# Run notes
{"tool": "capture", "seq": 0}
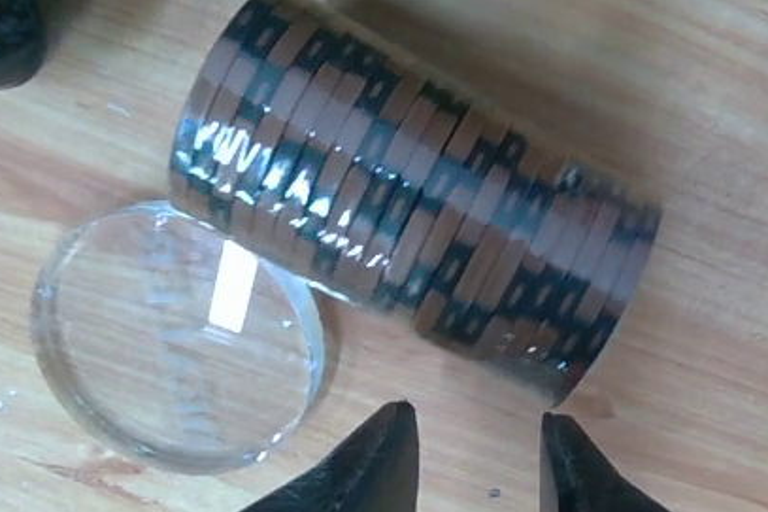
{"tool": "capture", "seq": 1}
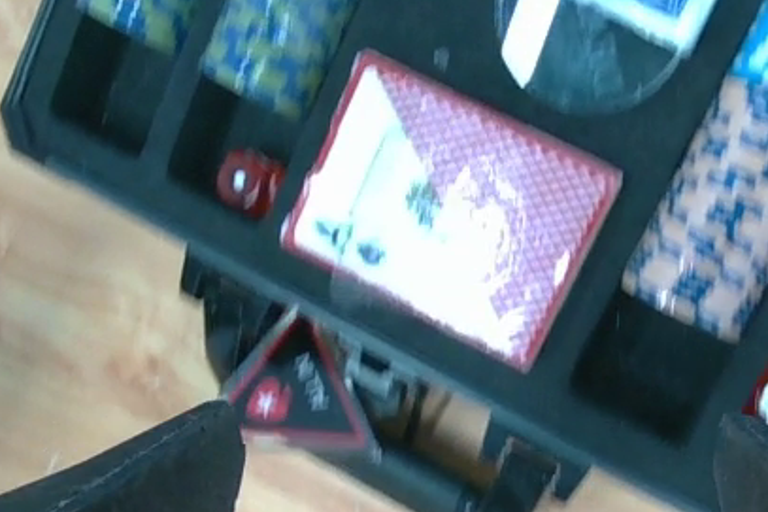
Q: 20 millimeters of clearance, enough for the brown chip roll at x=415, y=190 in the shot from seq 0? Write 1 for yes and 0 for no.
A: 0
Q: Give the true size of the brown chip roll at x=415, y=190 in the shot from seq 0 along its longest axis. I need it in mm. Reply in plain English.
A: I'd put the brown chip roll at x=415, y=190 in the shot from seq 0 at 71 millimeters.
